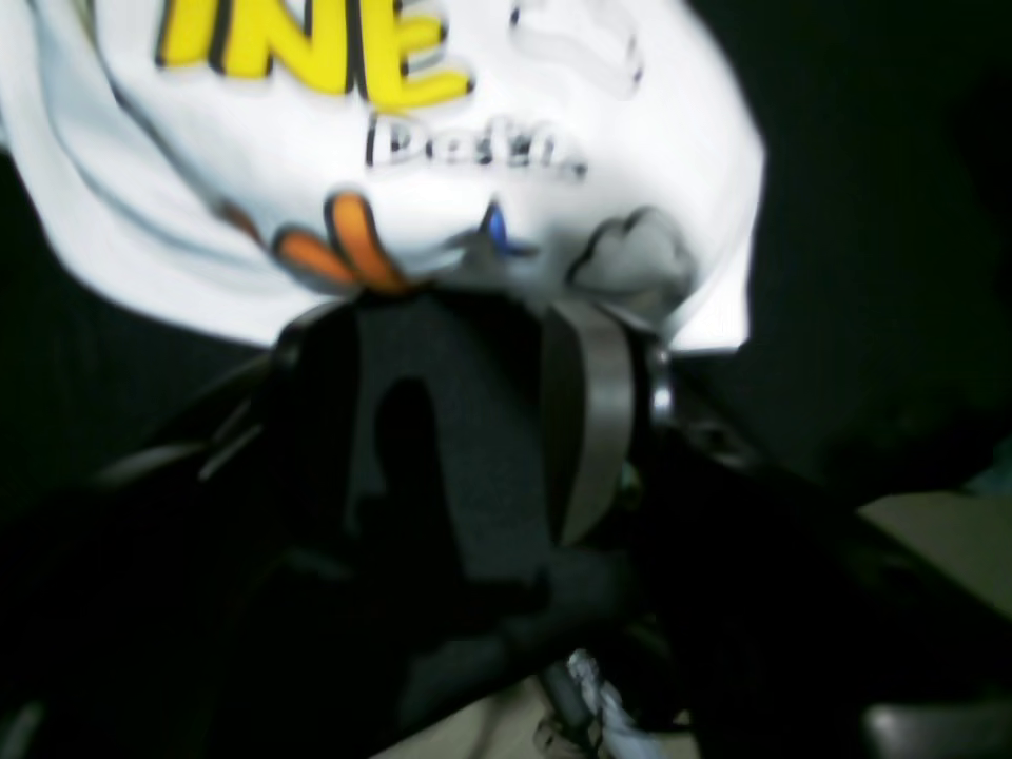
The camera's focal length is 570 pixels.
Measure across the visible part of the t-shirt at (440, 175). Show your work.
Real size ~ 29.5 cm
Opposite edges: (21, 175), (762, 175)
Size in the image = 762 - 21 = 741 px
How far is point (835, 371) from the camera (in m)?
0.244
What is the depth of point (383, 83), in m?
0.198
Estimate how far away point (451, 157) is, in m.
0.178
